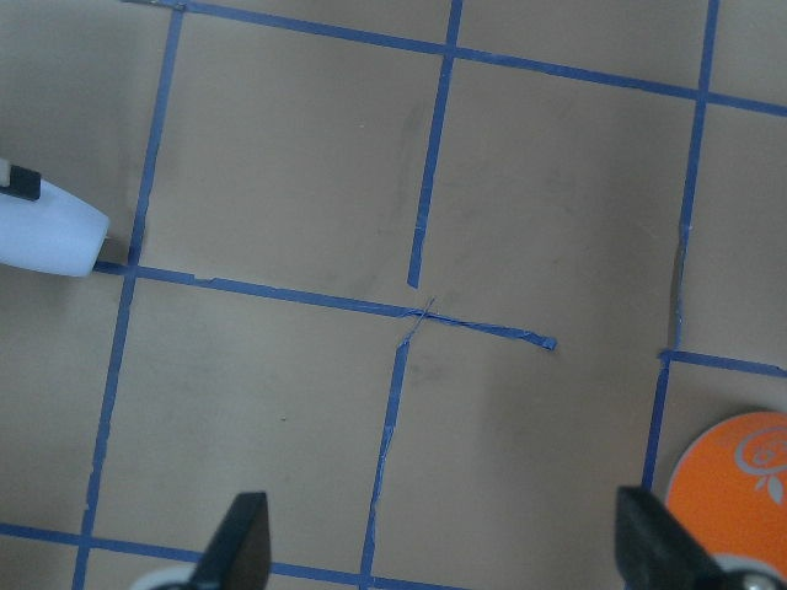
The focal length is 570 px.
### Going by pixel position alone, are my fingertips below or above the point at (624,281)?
Below.

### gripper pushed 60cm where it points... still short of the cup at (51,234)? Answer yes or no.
No.

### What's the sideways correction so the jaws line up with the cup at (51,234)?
27.8cm left.

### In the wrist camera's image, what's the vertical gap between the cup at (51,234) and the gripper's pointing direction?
7.3cm up.

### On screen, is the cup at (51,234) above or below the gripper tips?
Above.

